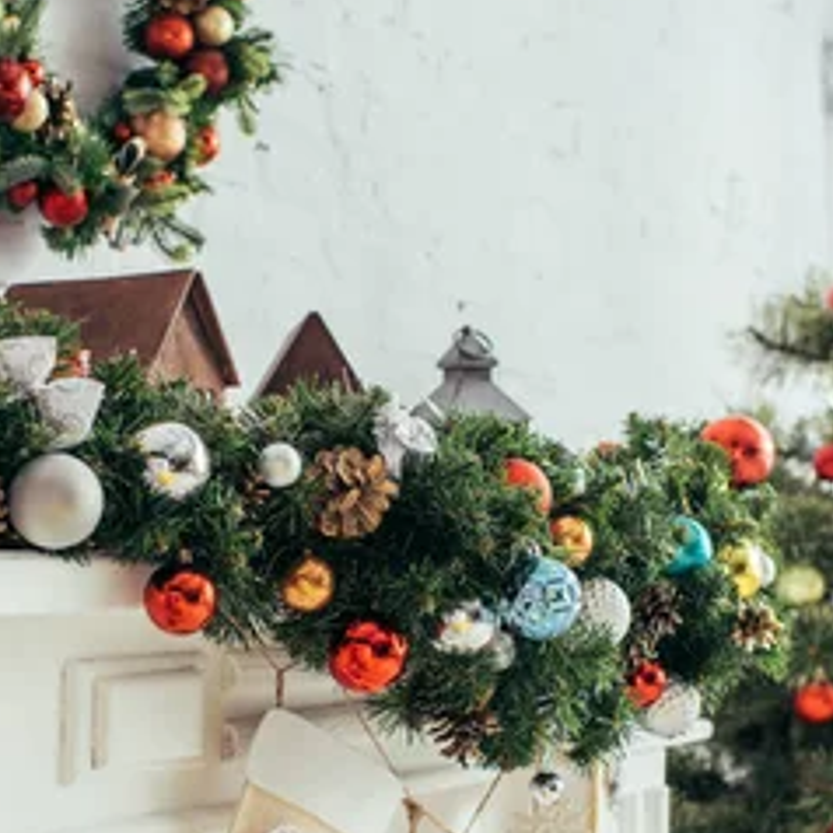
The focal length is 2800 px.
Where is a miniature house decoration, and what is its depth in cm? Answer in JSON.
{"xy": [145, 323], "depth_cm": 239.2}
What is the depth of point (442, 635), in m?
2.16
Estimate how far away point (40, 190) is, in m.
2.66
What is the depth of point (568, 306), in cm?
363.6
